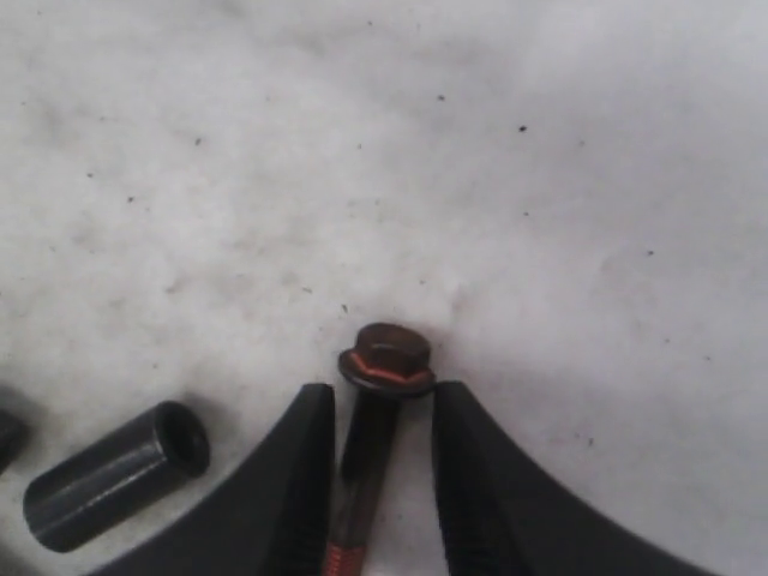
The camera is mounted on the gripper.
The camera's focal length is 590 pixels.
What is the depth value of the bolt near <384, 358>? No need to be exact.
12 cm

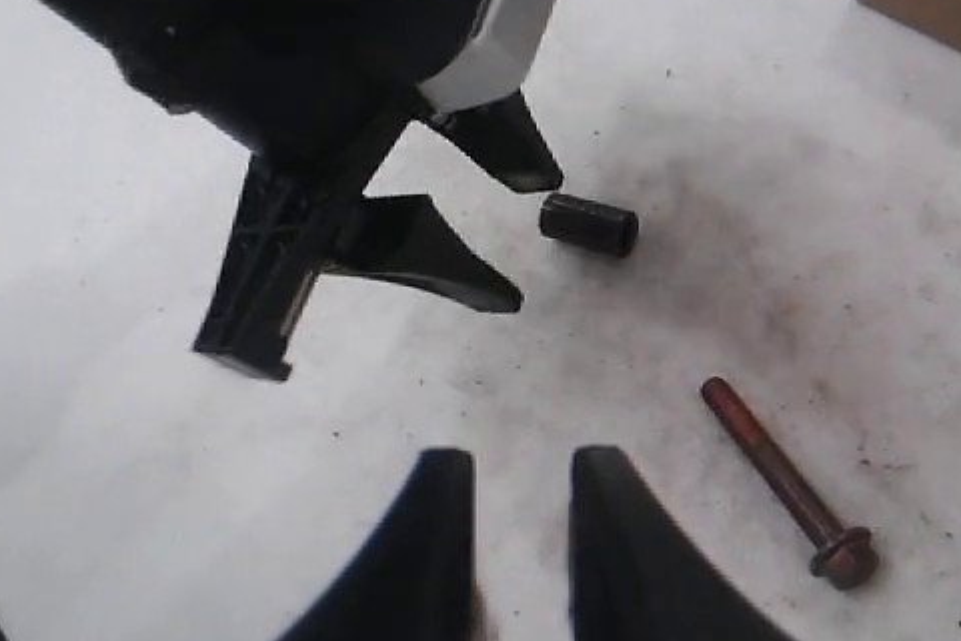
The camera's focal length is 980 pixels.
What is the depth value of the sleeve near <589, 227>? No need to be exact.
36 cm

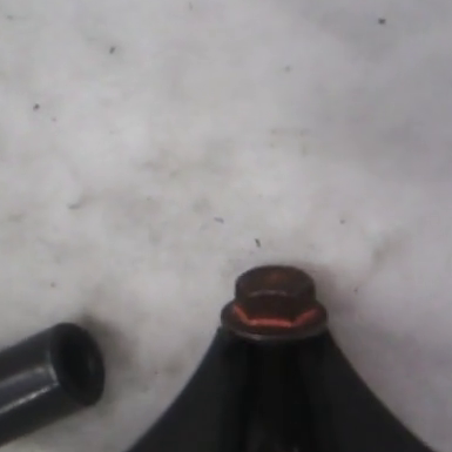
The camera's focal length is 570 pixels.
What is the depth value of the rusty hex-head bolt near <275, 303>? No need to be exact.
10 cm

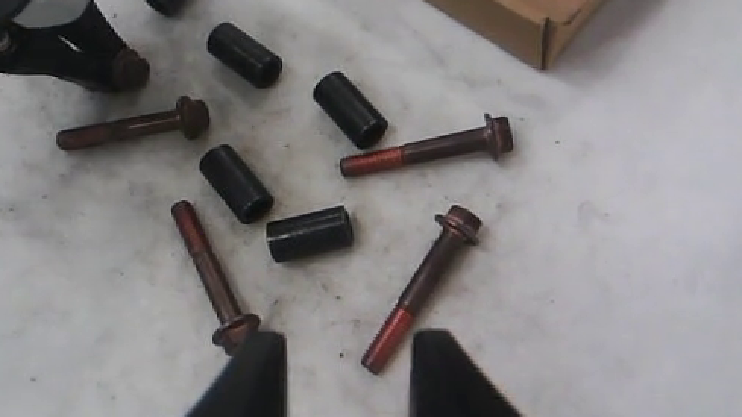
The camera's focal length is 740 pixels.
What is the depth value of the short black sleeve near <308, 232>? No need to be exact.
31 cm

